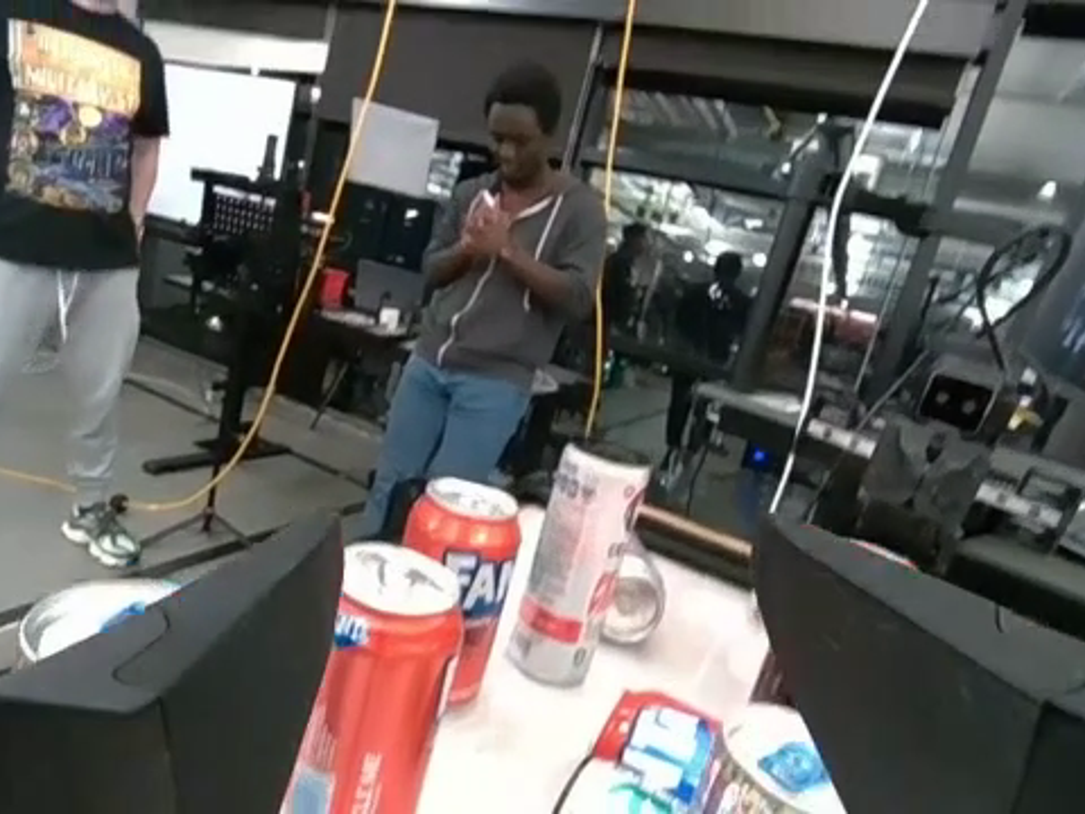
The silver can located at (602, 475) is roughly 5.3 cm across.
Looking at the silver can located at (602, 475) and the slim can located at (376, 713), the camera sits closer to the slim can.
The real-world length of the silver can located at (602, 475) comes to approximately 15.9 cm.
